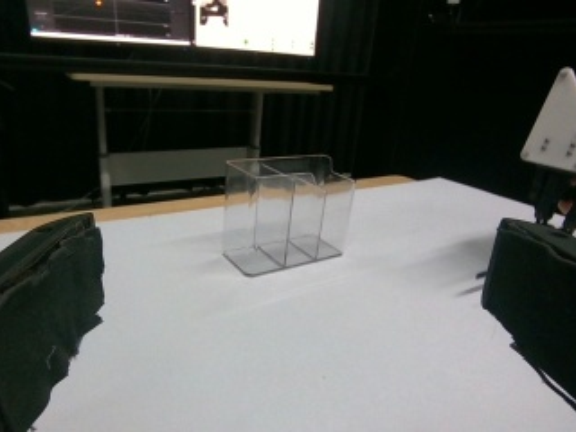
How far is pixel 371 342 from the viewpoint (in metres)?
0.306

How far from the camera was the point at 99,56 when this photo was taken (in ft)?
5.066

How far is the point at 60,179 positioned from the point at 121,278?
6.310 feet

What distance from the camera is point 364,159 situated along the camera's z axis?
5.569 feet

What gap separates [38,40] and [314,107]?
5.211 ft

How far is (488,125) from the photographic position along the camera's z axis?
1.386 meters

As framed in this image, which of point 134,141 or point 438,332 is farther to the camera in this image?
point 134,141

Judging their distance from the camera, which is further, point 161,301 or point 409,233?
point 409,233

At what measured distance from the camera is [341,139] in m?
2.750

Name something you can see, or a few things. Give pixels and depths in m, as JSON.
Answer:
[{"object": "lit monitor", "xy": [171, 18], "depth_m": 1.554}]

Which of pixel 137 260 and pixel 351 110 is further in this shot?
pixel 351 110

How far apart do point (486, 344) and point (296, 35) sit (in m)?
1.721

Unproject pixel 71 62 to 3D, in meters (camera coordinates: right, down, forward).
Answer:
(-0.582, -0.414, 0.993)

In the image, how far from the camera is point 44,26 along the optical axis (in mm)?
1343

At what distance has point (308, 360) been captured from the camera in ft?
0.911

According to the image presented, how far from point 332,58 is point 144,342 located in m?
2.419

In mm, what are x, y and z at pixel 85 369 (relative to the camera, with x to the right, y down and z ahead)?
(-130, 99, 239)

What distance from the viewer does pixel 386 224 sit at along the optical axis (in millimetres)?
552
